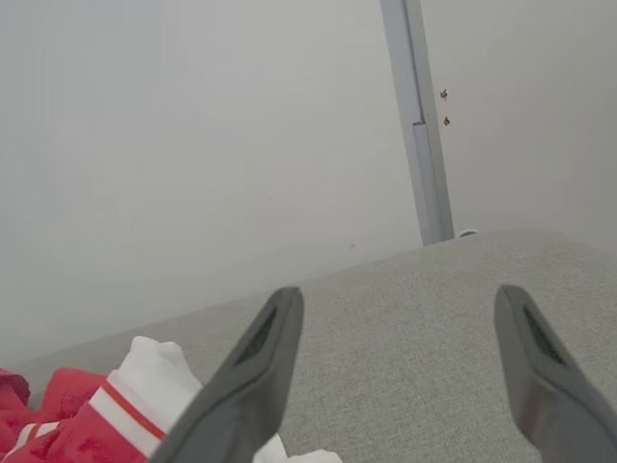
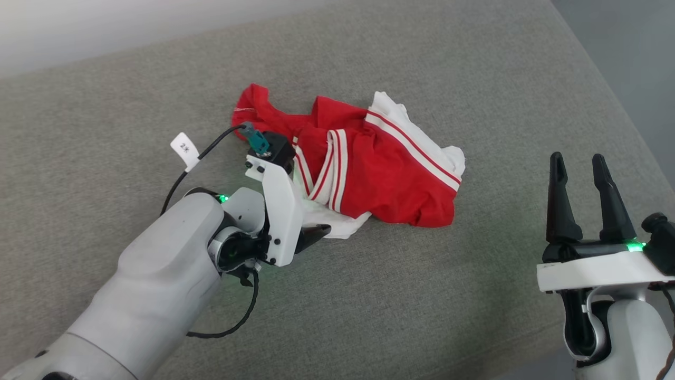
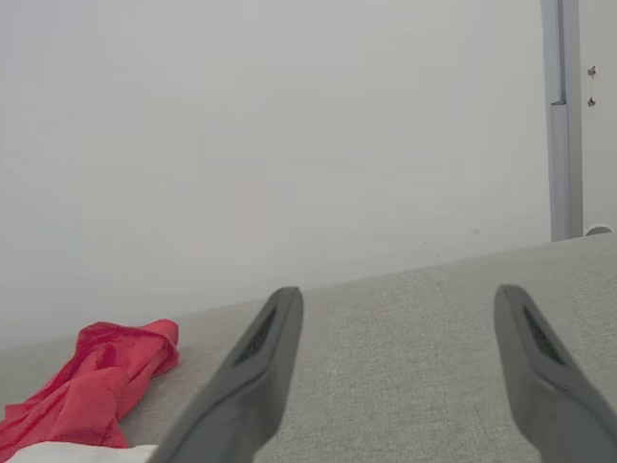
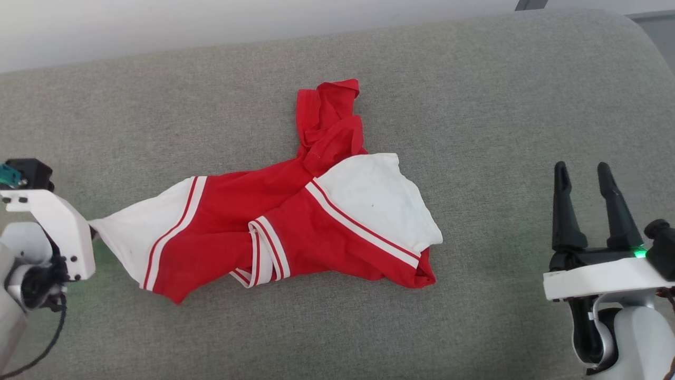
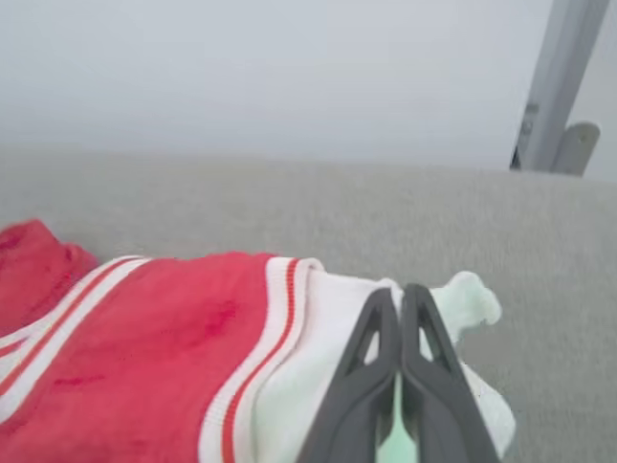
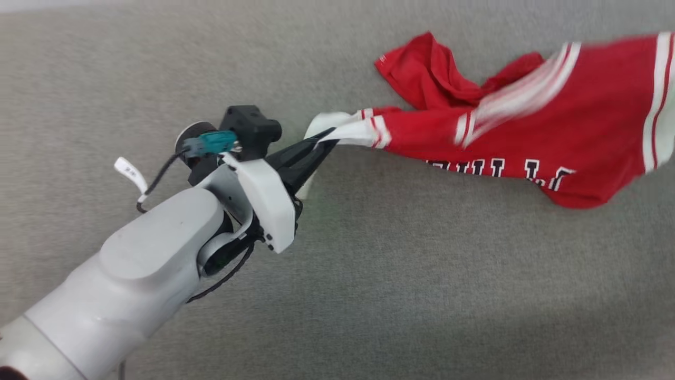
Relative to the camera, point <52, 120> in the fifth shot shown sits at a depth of 577mm.
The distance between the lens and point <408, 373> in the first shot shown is 307mm.
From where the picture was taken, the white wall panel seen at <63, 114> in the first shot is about 556mm away.
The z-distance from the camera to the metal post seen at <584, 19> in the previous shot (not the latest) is 405mm.
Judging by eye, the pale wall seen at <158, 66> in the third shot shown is 536mm from the camera.
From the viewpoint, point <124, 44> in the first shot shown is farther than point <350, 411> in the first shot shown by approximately 247mm.
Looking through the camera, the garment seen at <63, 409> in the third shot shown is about 298mm away.
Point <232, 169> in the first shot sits 604mm from the camera.
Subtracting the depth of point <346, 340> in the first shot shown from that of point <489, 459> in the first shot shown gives -127mm.
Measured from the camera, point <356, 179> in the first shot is 631mm away.
